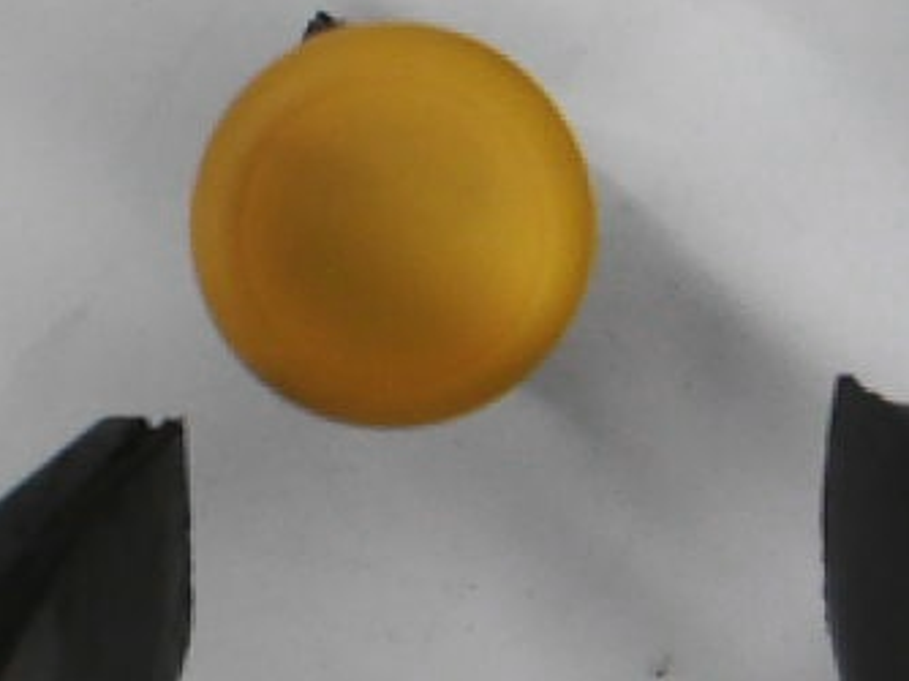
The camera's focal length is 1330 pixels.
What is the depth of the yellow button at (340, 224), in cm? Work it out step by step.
Physical size ≈ 3.8 cm
Endpoints: (191, 224), (594, 224)
Size in the image = 594 - 191 = 403 px
Distance = focal length × physical size / size in the image = 1330 × 3.8 / 403 = 12.5 cm
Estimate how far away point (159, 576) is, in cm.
10.8
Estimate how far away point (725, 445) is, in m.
0.210
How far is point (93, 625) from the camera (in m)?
0.093
